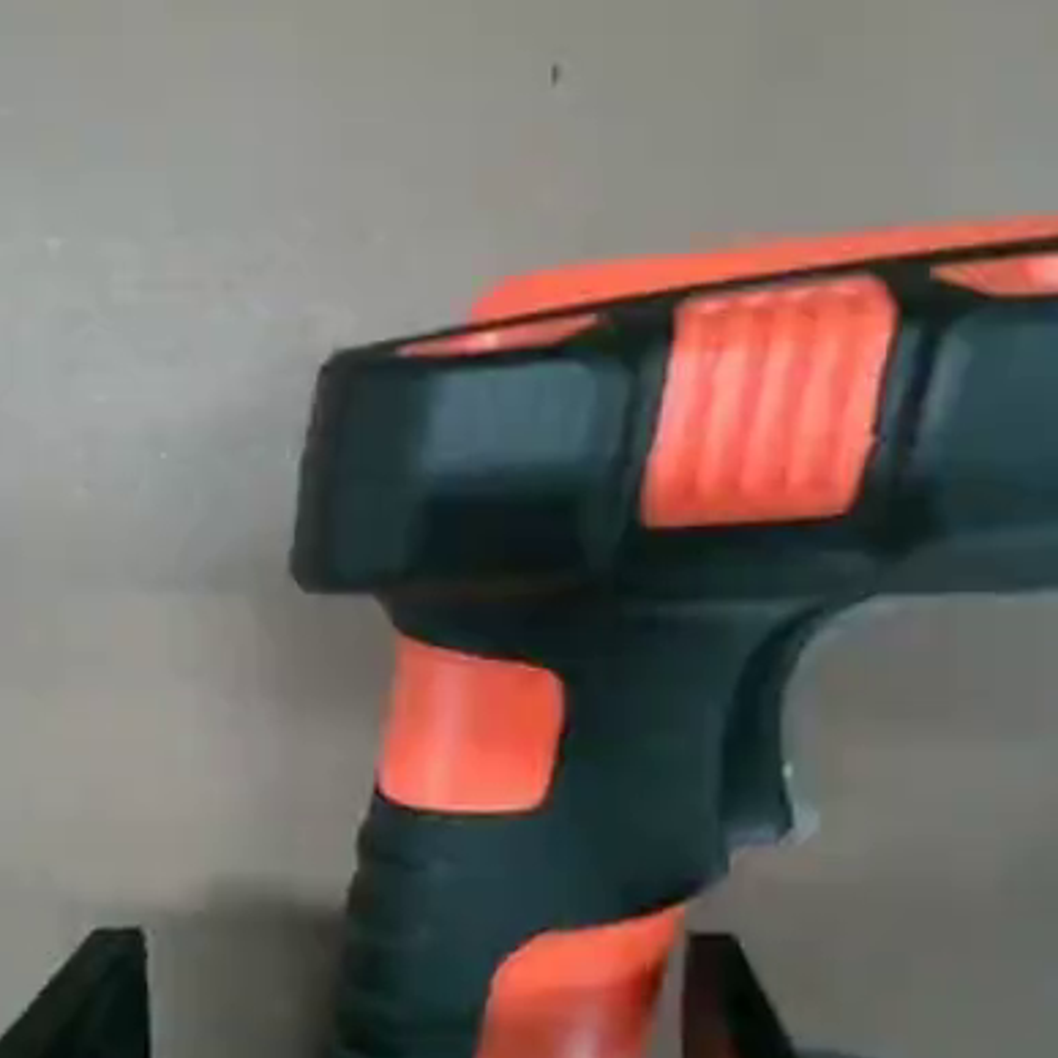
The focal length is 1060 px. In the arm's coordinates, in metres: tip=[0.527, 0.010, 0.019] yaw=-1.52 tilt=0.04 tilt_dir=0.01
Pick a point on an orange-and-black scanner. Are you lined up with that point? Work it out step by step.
Orange-and-black scanner: at (609, 494)
Spot straight below the gripper: (420, 960)
Error right in the image ≈ 0.022 m
Error up in the image ≈ 0.066 m
Image right, in the arm's axes = (cos(yaw), sin(yaw)) = (cos(-1.52), sin(-1.52)) = (0.051, -0.999)
Image up, in the arm's axes = (-sin(yaw), cos(yaw)) = (0.999, 0.051)
Move = error right * image right + error up * image up = 0.022 * (0.051, -0.999) + 0.066 * (0.999, 0.051) = (0.067, -0.019) m
Target = tip + move = (0.527, 0.010) + (0.067, -0.019) = (0.594, -0.009) m
Distance to move = sqrt(0.067^2 + (-0.019)^2) = 0.070 m
Lined up (within 0.02 m)? 0.070 >= 0.02, so no
